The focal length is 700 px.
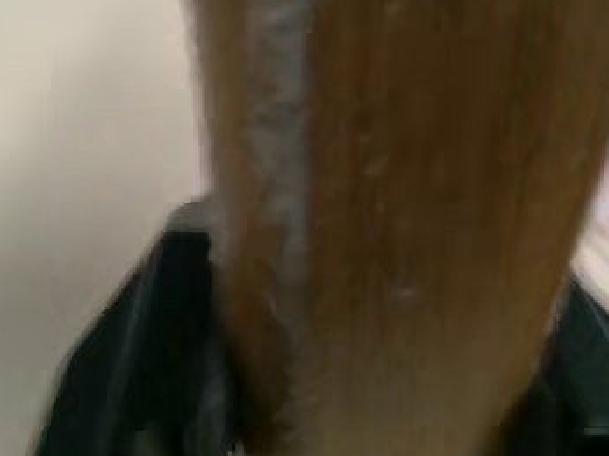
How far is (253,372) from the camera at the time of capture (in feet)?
0.20

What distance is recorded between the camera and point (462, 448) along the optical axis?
6.5 cm

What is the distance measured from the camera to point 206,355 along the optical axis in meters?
0.06

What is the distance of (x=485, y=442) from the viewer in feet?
0.21

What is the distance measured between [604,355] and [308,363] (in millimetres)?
26

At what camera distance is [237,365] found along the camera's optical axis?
0.205 ft

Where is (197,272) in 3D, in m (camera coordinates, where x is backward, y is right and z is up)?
(-0.066, -0.010, -0.004)

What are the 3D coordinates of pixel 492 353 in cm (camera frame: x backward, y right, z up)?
(-5.9, 1.5, -1.0)

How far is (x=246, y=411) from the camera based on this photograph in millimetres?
66

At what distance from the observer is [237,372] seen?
6.3cm

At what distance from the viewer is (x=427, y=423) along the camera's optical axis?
6.3 cm

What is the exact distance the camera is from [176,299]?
63mm

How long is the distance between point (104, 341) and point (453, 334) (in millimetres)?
29

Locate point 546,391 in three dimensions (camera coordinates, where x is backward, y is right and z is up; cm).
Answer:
(-6.1, 2.0, -1.4)
